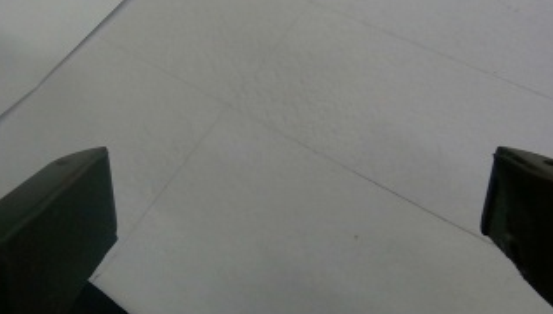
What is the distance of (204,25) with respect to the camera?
0.231 metres

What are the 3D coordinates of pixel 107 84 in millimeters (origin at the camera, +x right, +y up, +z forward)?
(-98, 42, 214)

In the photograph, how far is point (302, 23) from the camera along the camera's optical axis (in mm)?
230

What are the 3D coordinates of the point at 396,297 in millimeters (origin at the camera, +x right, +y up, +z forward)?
(51, -59, 165)

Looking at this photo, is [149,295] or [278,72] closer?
[149,295]

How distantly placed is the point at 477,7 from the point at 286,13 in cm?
11.8

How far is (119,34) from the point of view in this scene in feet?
0.752

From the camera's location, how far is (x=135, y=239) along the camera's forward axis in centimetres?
17.7

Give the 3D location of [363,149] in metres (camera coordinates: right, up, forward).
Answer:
(0.044, 0.004, 0.194)

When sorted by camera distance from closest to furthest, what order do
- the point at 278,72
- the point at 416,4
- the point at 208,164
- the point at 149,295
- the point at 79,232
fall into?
the point at 79,232 → the point at 149,295 → the point at 208,164 → the point at 278,72 → the point at 416,4

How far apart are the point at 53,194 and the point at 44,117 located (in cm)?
16.6

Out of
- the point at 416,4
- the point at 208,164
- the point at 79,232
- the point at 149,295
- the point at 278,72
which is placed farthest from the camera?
the point at 416,4

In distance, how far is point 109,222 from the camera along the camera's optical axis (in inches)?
3.49

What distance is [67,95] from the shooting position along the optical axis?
8.30 inches

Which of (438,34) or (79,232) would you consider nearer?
(79,232)

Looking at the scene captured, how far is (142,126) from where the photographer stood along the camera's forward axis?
0.202m

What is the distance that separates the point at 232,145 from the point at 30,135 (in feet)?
0.366

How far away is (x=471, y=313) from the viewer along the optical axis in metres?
0.162

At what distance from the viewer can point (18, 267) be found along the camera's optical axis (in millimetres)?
58

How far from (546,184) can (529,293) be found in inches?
4.56

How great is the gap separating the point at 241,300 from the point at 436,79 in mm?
155

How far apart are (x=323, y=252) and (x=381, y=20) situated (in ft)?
0.477
